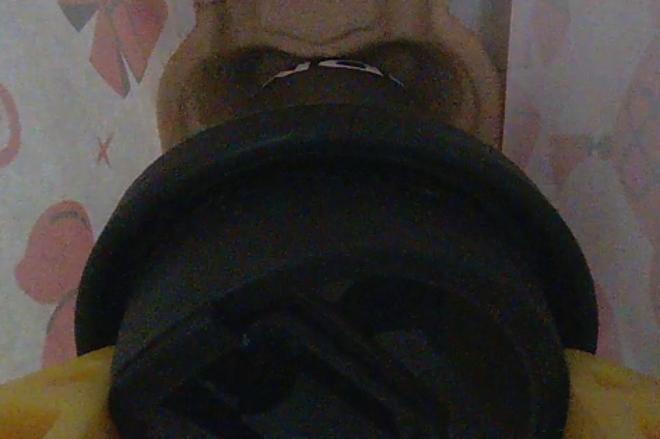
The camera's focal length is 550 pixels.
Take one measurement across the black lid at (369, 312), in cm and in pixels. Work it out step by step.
Actual size ≈ 8.5 cm
Opposite edges: (77, 312), (594, 312)
Size in the image = 594 - 77 = 517 px
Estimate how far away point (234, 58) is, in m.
0.181
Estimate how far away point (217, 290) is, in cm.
6.7
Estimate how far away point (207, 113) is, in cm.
19.1
